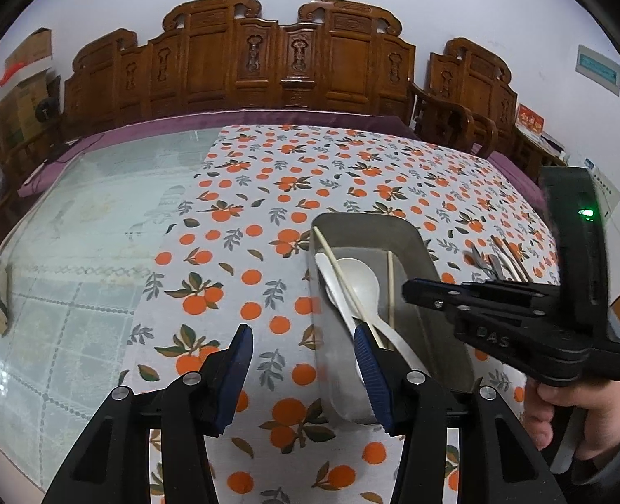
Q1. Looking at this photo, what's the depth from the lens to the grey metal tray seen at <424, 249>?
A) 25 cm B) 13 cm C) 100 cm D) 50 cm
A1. A)

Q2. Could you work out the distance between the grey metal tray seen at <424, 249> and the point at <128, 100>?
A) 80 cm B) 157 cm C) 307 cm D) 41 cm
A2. B)

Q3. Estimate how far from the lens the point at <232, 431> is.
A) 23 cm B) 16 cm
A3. B)

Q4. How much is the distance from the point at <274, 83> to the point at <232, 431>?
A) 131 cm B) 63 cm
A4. A)

